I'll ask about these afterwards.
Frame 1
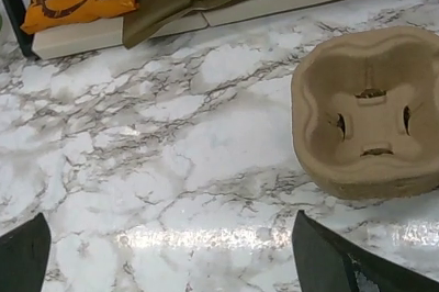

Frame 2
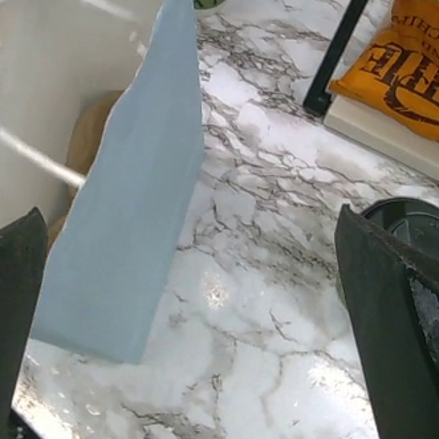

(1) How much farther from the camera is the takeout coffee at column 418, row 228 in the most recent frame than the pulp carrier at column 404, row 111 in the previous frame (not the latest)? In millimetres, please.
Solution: 50 mm
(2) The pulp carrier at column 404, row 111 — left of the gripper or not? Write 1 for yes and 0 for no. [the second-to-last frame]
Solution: 0
